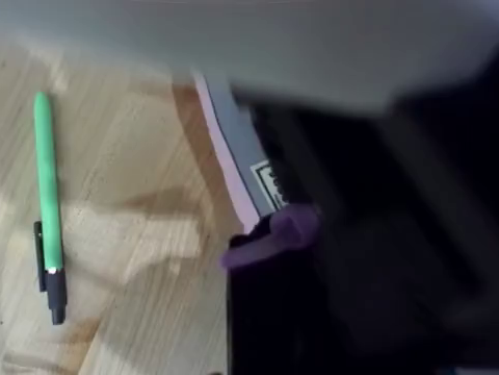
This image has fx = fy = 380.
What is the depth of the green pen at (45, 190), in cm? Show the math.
Physical size ≈ 14.6 cm
Endpoints: (38, 92), (55, 324)
Size in the image = sqrt((55 - 38)^2 + (324 - 92)^2) = 233 px
Distance from the camera = focal length * physical size / size in the image = 380 * 14.6 / 233 = 23.8 cm
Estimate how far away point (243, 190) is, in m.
0.201
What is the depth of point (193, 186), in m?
0.256
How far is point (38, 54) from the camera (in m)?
0.251
